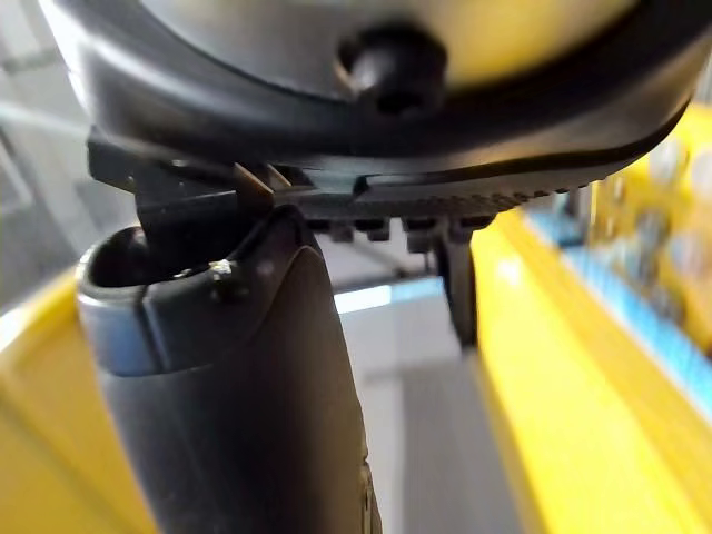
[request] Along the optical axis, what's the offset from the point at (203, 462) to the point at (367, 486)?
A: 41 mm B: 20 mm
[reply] A
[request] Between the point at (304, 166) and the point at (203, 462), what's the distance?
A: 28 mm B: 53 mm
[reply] B
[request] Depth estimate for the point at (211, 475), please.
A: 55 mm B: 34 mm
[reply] A
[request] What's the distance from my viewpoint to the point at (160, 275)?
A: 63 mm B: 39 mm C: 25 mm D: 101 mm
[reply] A
